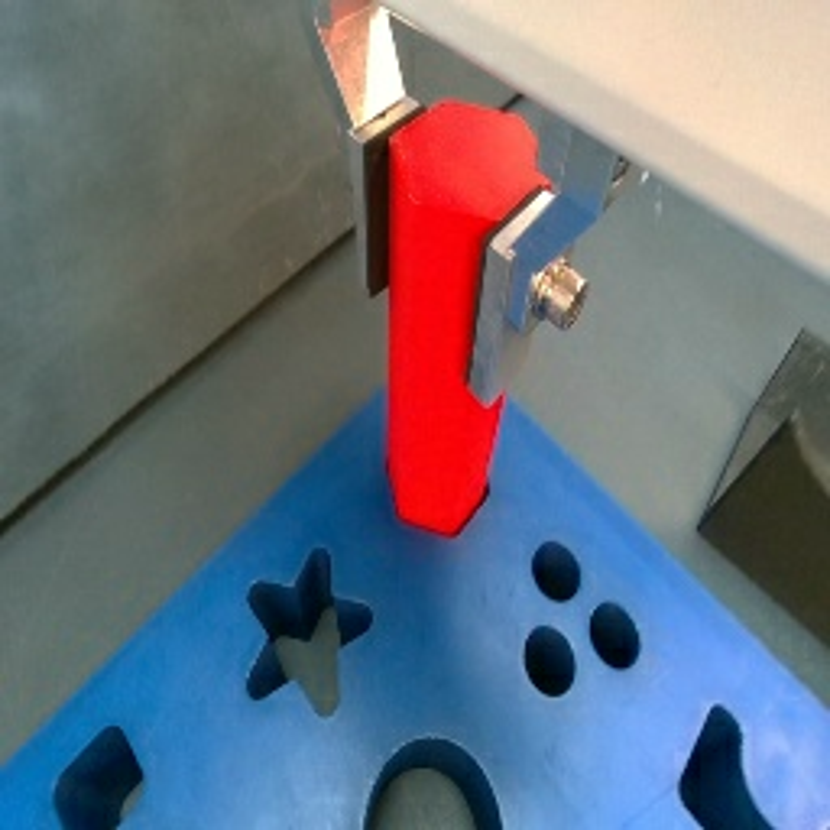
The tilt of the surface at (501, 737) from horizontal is 2 deg.
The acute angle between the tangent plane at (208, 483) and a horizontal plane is 0 deg.
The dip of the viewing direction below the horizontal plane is 54 deg.
